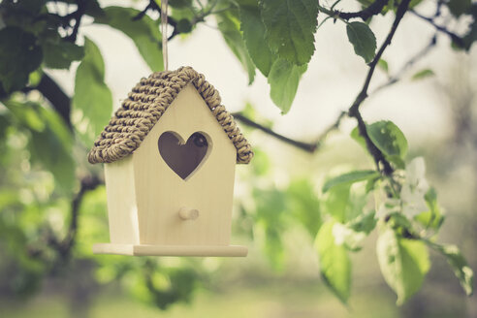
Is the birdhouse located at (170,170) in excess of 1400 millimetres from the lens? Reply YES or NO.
NO

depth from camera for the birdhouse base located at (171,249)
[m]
Its depth is about 0.656 metres.

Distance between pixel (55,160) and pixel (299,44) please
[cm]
roughly 43.3 centimetres

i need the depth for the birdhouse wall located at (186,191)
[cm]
Estimated at 70.1 centimetres.

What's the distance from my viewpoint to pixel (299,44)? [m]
Roughly 0.593 metres.

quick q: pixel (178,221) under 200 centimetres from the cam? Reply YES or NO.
YES

